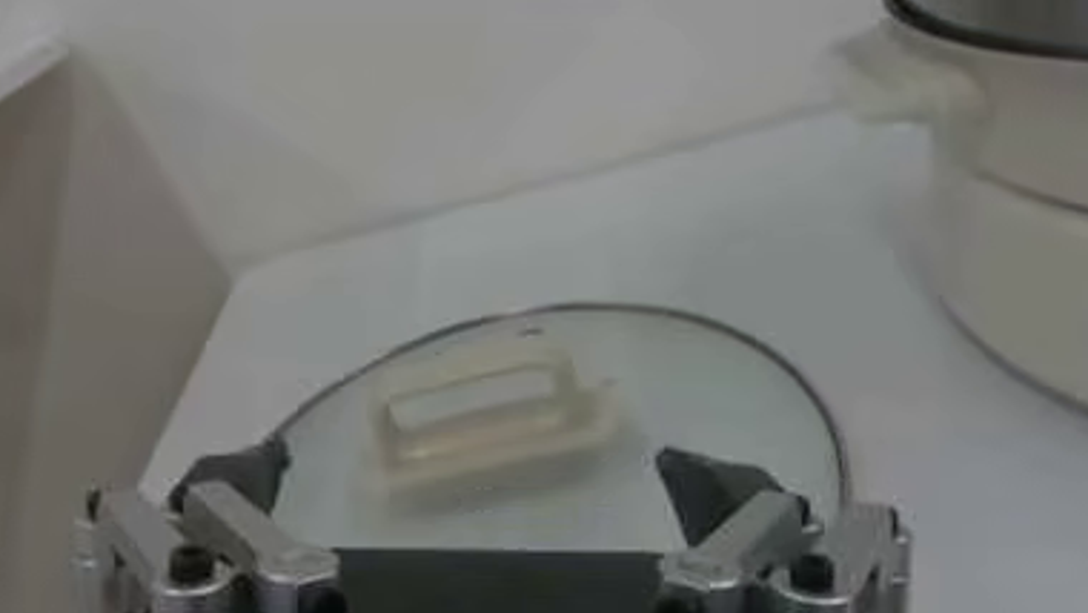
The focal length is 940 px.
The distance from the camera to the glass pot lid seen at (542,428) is 0.388m.
